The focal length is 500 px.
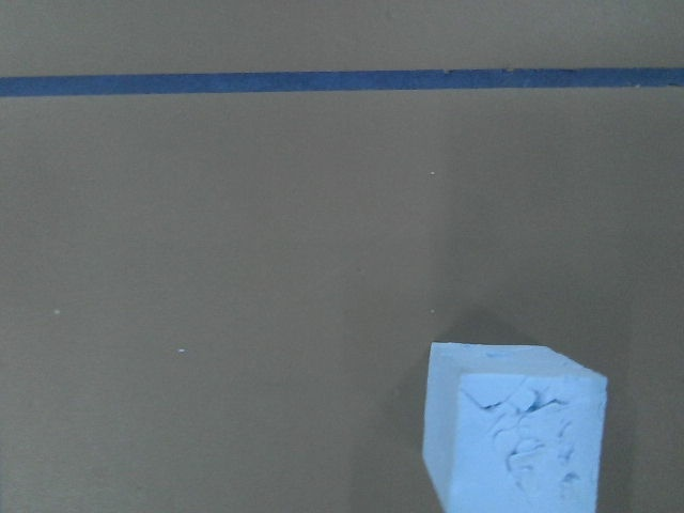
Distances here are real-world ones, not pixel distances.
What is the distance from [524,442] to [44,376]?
0.770 feet

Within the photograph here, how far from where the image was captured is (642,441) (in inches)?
10.47

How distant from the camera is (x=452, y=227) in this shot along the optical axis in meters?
0.262

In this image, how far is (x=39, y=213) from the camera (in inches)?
10.06

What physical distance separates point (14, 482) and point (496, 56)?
33.7cm

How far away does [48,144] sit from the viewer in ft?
0.836

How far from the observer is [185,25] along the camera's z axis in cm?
25.6

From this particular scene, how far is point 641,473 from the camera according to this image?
0.873 feet

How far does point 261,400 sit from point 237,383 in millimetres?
15

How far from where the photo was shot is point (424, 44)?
0.852 ft

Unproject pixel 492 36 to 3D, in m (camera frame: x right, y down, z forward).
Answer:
(0.078, -0.117, 0.261)

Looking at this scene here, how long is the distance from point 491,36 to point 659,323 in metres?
0.177

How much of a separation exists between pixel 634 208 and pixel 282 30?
20.8 cm

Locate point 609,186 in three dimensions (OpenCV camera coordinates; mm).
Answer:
(142, -39, 263)

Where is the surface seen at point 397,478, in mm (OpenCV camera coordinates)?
(29, 116, 263)

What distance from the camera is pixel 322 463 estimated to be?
0.262m

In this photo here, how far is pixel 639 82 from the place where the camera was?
0.862 ft

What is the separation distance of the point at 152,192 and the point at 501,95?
0.189m
